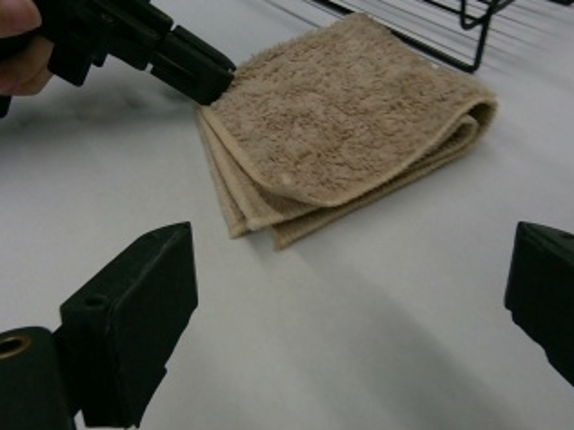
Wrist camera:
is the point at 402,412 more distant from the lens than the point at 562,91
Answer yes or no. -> no
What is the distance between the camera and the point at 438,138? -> 0.169 meters
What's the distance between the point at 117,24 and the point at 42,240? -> 0.112 meters
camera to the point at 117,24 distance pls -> 0.201 meters
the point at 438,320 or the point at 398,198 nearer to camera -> the point at 438,320
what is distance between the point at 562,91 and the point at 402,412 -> 0.194 meters
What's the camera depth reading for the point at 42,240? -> 0.199 meters
